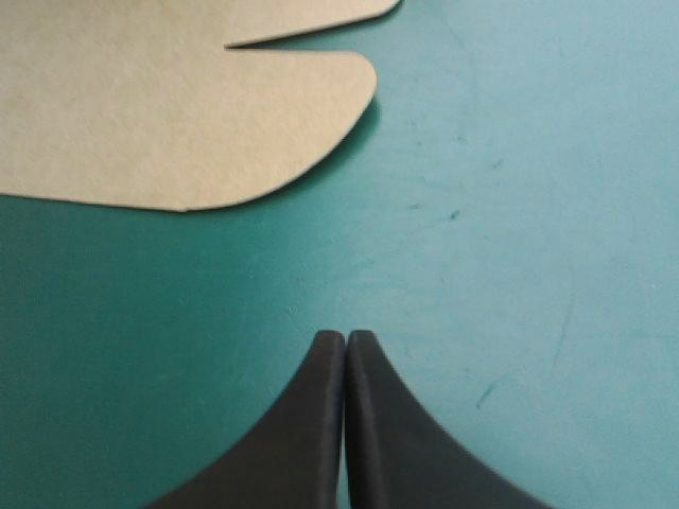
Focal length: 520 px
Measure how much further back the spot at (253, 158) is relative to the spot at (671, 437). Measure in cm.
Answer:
7.6 cm.
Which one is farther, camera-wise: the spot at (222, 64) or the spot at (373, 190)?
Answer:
The spot at (222, 64).
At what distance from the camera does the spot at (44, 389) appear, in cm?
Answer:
24.5 cm.
